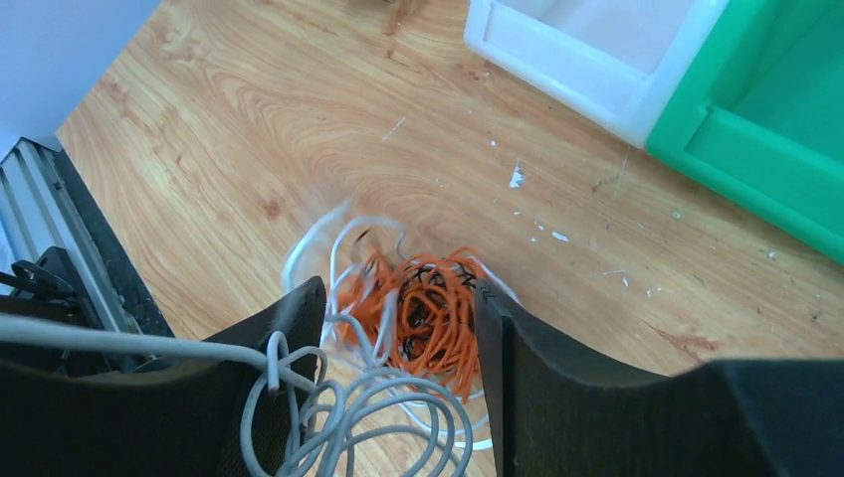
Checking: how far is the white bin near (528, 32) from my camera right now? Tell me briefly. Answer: That's 0.218 m.
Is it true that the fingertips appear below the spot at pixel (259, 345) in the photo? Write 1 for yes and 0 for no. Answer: 0.
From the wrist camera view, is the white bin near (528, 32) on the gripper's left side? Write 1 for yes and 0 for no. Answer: 0
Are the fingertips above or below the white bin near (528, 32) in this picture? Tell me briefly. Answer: The fingertips appear below the white bin near (528, 32) in the picture.
